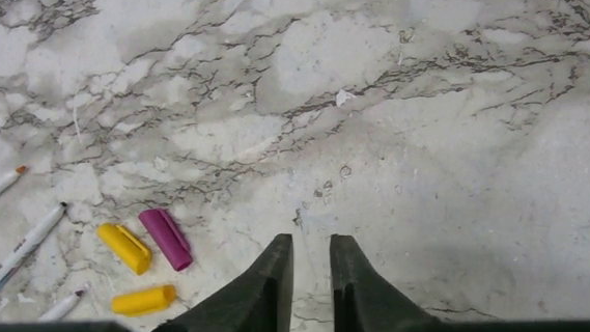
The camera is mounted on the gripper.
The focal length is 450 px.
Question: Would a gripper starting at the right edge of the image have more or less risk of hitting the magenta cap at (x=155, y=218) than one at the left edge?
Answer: less

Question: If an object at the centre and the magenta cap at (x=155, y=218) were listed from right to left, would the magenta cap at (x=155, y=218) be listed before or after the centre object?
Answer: after

